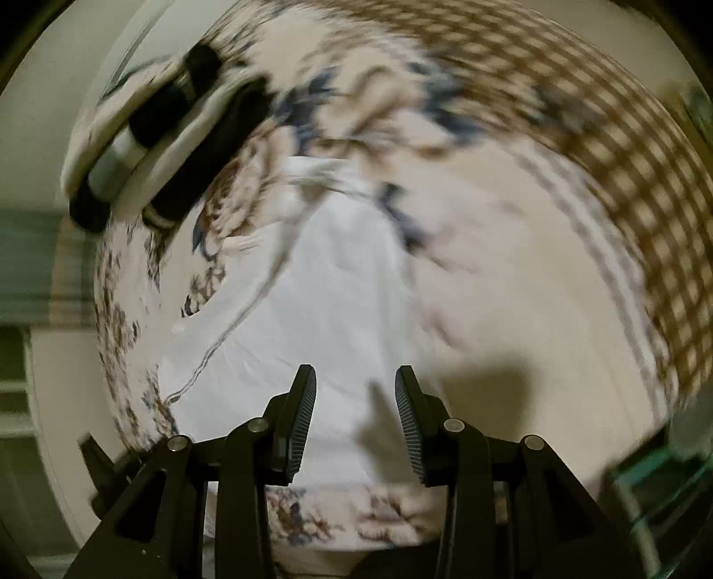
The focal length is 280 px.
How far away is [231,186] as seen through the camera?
1.122 feet

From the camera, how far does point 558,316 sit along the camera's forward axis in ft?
0.52

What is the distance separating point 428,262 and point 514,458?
0.17 metres

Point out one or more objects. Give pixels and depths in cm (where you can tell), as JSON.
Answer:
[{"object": "bedspread", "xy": [512, 290], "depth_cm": 17.7}, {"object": "brown checked band", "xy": [579, 111]}]

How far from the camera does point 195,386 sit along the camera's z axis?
1.229ft

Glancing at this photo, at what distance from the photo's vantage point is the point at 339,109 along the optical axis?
250mm

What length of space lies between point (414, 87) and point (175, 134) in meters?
0.35

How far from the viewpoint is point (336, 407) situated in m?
0.23

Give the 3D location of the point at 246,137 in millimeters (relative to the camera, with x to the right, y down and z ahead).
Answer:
(-164, -251, 334)

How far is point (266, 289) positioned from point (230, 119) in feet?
0.94

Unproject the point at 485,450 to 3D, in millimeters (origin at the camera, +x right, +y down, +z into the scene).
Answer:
(36, 40, 61)

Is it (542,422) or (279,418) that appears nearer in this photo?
(279,418)

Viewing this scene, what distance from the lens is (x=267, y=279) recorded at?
11.25 inches

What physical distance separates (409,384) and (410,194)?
169mm

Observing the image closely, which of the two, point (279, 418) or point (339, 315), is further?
point (339, 315)

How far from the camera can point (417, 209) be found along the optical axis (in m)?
0.21

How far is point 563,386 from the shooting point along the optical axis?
0.491ft

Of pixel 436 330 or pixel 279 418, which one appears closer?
pixel 279 418
